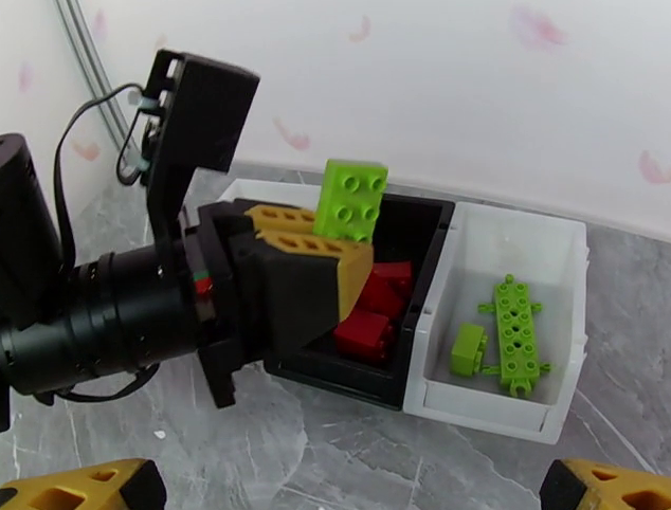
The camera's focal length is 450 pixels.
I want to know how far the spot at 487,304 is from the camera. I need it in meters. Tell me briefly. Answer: The z-distance from the camera to the spot at 487,304 is 0.39 m.
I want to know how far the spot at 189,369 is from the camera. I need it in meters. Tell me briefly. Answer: The z-distance from the camera to the spot at 189,369 is 0.41 m.
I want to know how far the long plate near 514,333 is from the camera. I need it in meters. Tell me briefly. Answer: The z-distance from the camera to the long plate near 514,333 is 0.35 m.
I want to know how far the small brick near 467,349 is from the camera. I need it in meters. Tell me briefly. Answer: The z-distance from the camera to the small brick near 467,349 is 0.33 m.
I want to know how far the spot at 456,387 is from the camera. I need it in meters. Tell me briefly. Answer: The z-distance from the camera to the spot at 456,387 is 0.30 m.
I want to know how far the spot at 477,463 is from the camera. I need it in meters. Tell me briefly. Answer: The z-distance from the camera to the spot at 477,463 is 0.30 m.
